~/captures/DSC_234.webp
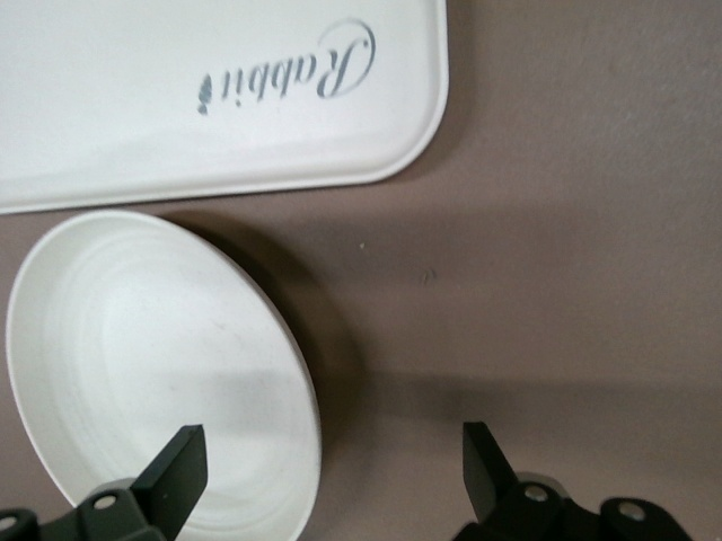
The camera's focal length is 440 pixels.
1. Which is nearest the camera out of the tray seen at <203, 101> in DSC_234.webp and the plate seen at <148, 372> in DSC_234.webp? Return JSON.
{"estimate": "tray"}
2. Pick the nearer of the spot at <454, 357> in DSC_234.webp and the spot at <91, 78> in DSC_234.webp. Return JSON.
{"estimate": "spot at <454, 357> in DSC_234.webp"}
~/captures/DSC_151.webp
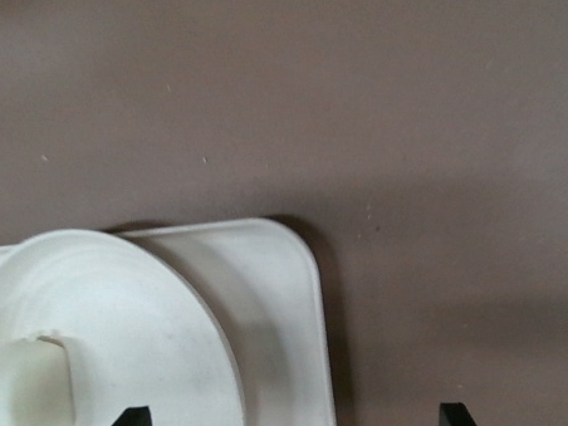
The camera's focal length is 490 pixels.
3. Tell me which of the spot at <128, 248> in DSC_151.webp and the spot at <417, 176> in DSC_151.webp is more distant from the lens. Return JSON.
{"estimate": "spot at <128, 248> in DSC_151.webp"}
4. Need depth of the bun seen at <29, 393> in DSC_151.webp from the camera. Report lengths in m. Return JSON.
{"estimate_m": 0.270}
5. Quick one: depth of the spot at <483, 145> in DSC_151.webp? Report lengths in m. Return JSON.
{"estimate_m": 0.222}
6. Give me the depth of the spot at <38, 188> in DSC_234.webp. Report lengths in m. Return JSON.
{"estimate_m": 0.241}
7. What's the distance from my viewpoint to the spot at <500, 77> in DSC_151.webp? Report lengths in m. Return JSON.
{"estimate_m": 0.218}
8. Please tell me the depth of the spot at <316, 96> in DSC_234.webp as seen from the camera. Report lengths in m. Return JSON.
{"estimate_m": 0.176}
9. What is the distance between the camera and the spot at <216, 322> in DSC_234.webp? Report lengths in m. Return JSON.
{"estimate_m": 0.215}
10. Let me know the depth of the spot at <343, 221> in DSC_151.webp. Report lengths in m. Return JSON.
{"estimate_m": 0.250}
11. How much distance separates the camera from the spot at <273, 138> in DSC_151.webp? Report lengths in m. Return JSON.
{"estimate_m": 0.263}
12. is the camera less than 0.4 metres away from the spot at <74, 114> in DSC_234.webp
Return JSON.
{"estimate": true}
